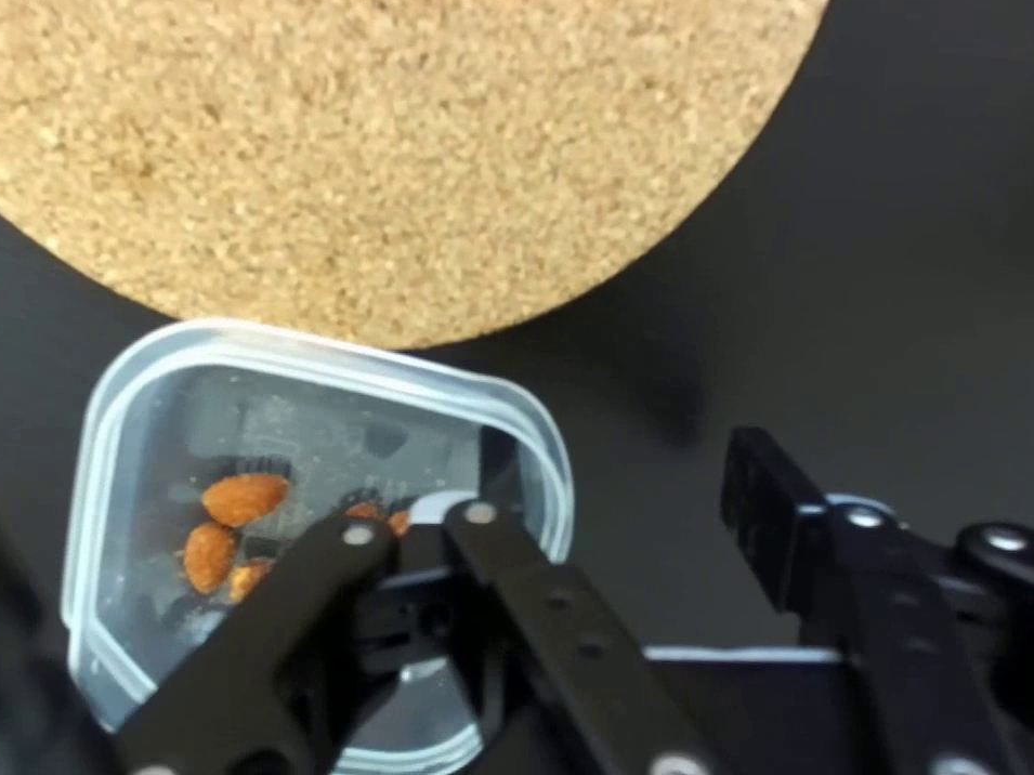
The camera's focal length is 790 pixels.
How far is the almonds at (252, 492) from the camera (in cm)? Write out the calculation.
Actual size: about 1.8 cm
Opposite edges: (209, 514), (284, 477)
Size in pixels = sqrt((284 - 209)^2 + (514 - 477)^2) = 84 px
Depth = focal length * actual size / size in pixels = 790 * 1.8 / 84 = 16.9 cm
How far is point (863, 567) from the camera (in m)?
0.105
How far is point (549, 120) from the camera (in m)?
0.155
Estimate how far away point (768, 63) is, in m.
0.153
